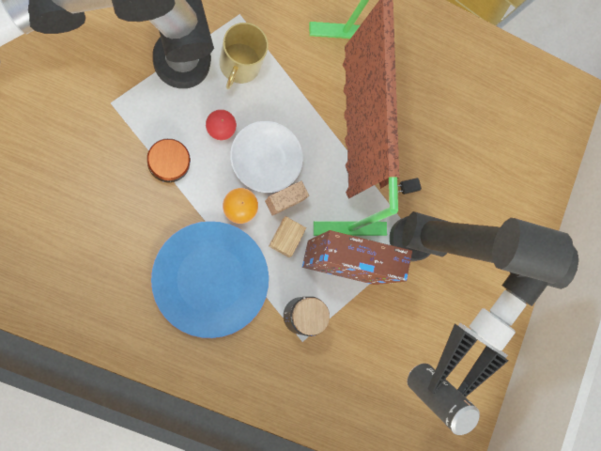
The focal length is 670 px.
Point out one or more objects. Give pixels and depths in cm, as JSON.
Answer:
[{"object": "jar", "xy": [306, 316], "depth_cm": 126.9}, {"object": "bowl", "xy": [266, 156], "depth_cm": 139.8}, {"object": "can", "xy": [168, 160], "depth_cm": 132.7}, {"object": "mug", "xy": [243, 51], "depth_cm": 141.6}]

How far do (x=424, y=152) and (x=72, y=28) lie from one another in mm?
762

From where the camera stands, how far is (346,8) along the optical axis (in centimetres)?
148.0

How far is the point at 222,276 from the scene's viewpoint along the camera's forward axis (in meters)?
1.351

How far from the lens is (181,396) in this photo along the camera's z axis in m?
1.314

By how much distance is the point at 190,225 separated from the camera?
1338 millimetres

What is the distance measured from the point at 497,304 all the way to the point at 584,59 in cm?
196.2

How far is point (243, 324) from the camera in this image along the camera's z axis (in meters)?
1.335

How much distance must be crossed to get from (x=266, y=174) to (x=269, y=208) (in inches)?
2.96

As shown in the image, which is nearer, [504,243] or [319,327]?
[504,243]

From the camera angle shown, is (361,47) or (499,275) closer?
(361,47)

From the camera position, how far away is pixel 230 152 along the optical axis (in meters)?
1.358

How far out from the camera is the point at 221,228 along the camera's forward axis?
4.434 feet

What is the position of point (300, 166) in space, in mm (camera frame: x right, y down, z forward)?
(1, -122, 1383)

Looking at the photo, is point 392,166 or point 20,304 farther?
point 20,304

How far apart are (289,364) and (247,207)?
333 mm

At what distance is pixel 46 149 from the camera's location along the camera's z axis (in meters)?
1.320

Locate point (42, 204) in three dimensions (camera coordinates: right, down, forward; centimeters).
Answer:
(-50.1, -4.1, 130.7)
